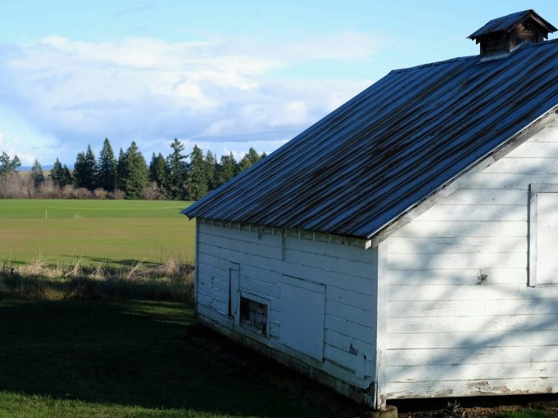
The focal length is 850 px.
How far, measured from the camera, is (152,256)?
44.6 m

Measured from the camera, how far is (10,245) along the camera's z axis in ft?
163

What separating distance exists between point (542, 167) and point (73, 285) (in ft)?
60.4

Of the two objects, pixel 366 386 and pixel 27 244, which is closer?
pixel 366 386

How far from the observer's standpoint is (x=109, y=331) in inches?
810

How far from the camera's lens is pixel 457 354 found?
1150cm

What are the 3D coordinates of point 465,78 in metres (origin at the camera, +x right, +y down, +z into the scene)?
(3.55, -2.50, 16.35)

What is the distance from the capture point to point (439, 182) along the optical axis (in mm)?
11337

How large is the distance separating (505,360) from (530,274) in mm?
1213

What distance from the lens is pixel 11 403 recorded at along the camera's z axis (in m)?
12.9

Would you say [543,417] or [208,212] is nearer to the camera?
[543,417]

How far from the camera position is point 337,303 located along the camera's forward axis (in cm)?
1235

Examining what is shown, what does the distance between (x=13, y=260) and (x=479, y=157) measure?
107 feet

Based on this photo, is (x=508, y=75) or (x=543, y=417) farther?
(x=508, y=75)

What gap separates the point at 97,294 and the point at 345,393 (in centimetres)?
1567

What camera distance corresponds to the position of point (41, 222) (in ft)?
238

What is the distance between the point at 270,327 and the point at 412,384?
13.5 ft

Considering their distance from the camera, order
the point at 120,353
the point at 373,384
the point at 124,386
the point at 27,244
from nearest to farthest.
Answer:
the point at 373,384 < the point at 124,386 < the point at 120,353 < the point at 27,244

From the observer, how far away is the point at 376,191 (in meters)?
12.7

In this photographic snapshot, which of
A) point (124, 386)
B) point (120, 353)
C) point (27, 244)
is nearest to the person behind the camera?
point (124, 386)

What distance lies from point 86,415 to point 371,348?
421cm

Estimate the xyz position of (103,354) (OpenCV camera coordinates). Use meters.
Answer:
(-3.56, 2.96, 17.35)

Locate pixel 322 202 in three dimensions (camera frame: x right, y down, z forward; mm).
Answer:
(692, -105, 13678)
